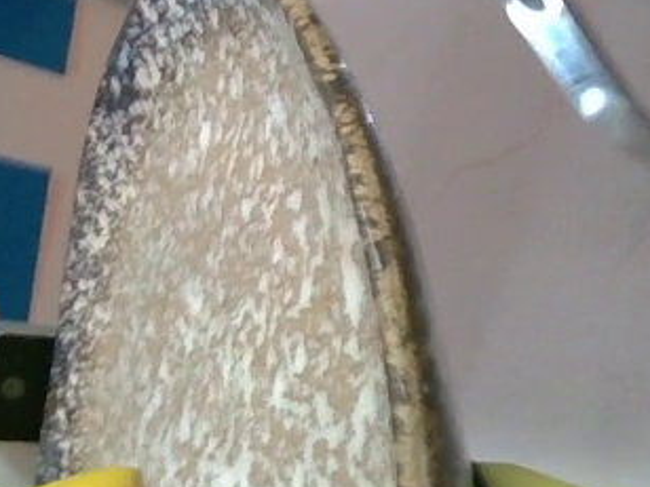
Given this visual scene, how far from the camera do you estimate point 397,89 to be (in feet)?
2.204

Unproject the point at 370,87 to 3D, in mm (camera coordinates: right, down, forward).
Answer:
(38, -132, 698)

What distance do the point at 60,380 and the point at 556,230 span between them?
346 mm

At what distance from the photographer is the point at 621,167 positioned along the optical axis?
50.4cm

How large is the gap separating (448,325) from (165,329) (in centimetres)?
40.5

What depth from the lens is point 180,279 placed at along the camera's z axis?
0.197 m

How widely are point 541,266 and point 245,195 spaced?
1.330 feet

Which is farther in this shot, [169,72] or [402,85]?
[402,85]

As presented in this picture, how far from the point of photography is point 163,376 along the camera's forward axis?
20.2 centimetres

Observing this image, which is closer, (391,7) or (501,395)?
(501,395)

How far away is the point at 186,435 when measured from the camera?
180 mm

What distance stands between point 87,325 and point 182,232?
89mm

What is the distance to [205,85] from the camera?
18.6 cm

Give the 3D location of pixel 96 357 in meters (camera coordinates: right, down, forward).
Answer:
(-0.072, 0.035, 0.258)

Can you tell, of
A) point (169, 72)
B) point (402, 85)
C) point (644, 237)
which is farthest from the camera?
point (402, 85)

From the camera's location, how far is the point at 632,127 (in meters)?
0.344

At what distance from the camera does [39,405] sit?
0.998 ft

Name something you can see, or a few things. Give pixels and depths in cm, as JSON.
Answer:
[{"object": "bent leg", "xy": [543, 17], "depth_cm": 31.7}, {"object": "plate", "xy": [254, 338], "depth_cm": 15.2}]
